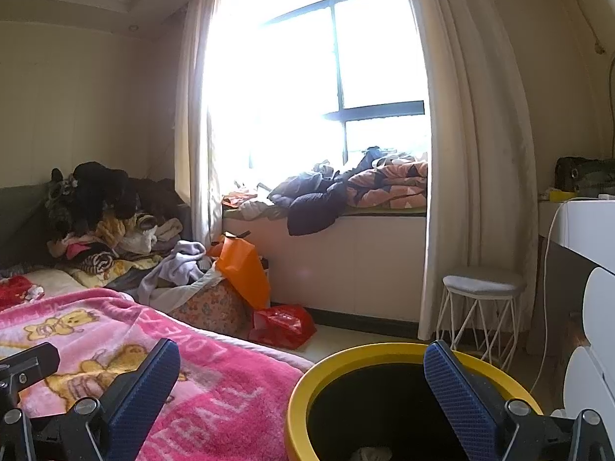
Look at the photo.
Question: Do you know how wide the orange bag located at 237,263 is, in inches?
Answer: 8.6 in.

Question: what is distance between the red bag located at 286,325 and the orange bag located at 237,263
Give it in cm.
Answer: 42.3 cm.

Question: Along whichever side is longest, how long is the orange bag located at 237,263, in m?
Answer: 0.402 m.

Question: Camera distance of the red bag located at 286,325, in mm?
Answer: 1534 mm.

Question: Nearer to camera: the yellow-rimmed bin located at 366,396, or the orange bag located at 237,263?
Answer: The yellow-rimmed bin.

